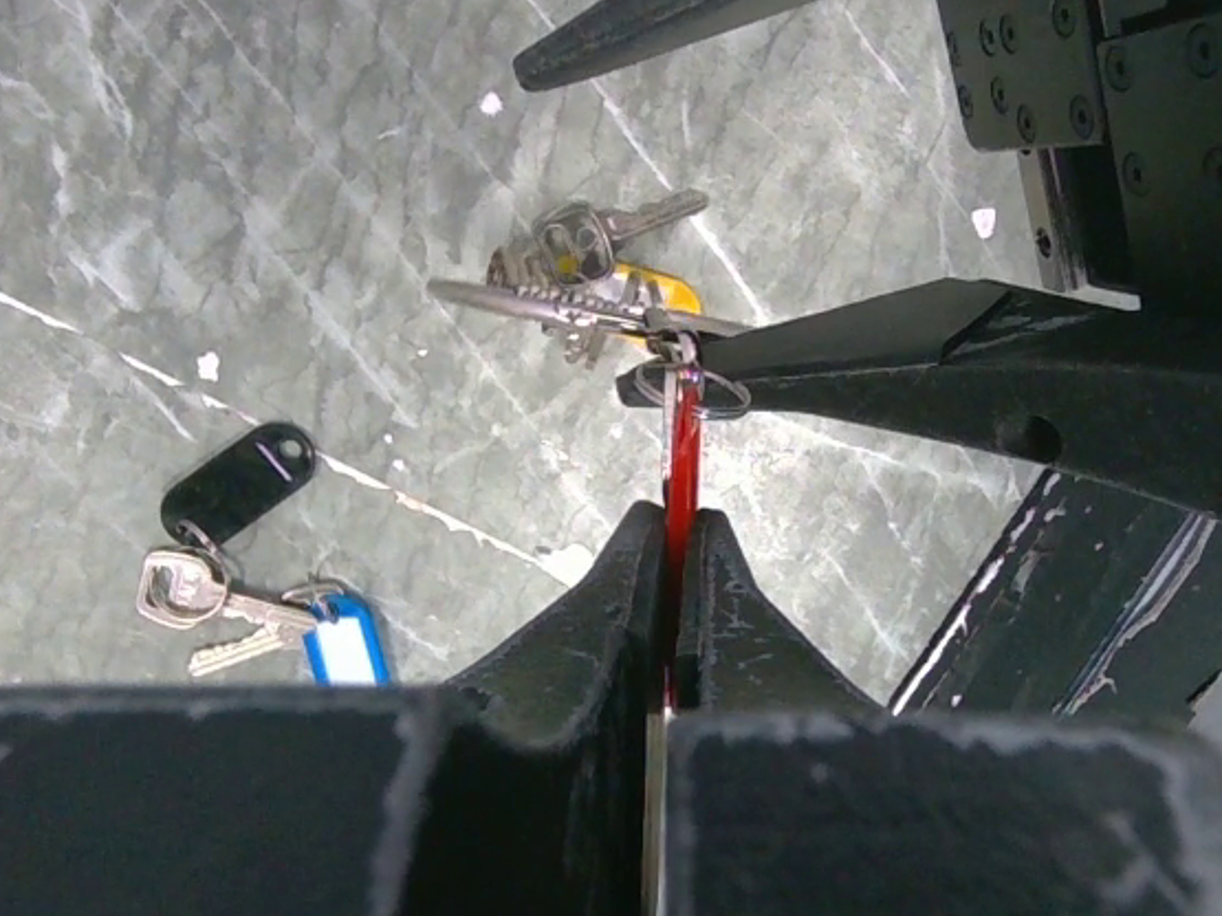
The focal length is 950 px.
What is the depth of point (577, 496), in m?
0.31
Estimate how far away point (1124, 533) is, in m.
0.35
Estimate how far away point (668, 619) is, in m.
0.11
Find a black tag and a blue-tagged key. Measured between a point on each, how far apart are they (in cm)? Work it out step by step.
Black tag: at (256, 472), depth ≈ 28.1 cm
Blue-tagged key: at (340, 641), depth ≈ 29.5 cm
Gap in the image plane ≈ 5.7 cm
Depth gap = 29.5 - 28.1 = 1.4 cm
Total distance = √(gap in the image plane² + depth gap²) = √(5.7² + 1.4²) = 5.9 cm
